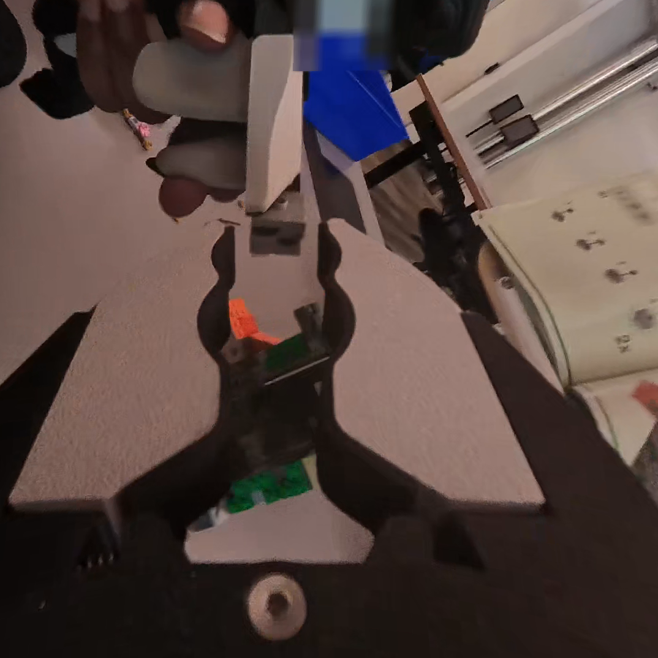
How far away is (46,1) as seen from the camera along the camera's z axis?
0.632ft

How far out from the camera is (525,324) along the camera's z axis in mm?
469

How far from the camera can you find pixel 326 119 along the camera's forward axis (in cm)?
74.7

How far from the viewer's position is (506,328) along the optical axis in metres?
0.492

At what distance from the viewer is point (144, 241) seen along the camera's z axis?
33.9 centimetres

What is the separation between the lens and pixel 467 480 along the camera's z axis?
71mm

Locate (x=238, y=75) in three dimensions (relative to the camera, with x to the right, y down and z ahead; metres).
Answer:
(-0.030, -0.083, 0.149)

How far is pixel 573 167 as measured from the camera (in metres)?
4.968

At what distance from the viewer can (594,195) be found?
1.725 ft

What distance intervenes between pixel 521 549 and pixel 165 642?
4.1 cm

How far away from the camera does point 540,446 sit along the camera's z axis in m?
0.076

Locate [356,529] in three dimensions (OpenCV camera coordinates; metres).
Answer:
(0.018, 0.156, 0.429)

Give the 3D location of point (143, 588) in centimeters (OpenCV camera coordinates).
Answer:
(-1.9, 2.6, 5.3)

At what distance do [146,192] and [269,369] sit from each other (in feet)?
0.545
